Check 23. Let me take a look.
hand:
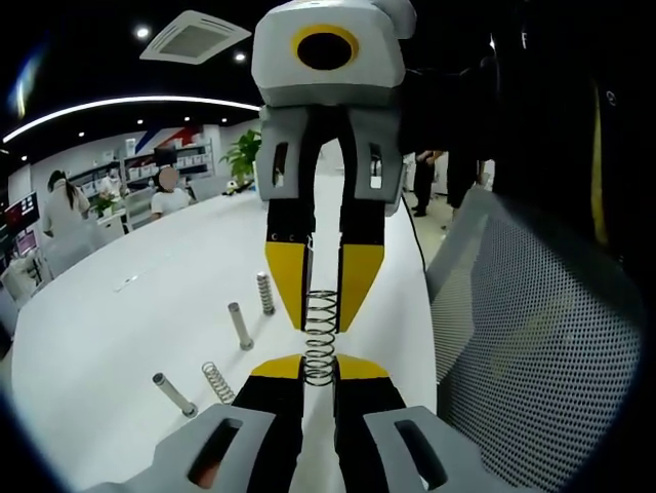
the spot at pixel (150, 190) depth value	2211 mm
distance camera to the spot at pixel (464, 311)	214 mm
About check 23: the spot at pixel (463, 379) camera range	155 mm
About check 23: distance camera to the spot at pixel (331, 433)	130 mm
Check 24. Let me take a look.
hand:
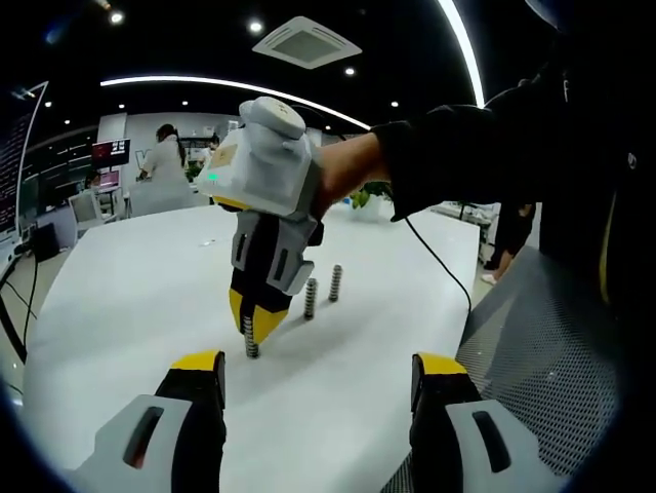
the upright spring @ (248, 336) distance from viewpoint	198 mm
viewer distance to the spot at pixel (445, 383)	72 mm
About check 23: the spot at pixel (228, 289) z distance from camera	323 mm
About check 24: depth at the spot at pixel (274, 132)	108 mm
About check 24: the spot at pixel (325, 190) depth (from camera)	169 mm
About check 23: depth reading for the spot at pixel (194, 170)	4955 mm
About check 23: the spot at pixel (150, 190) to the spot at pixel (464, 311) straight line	3418 mm
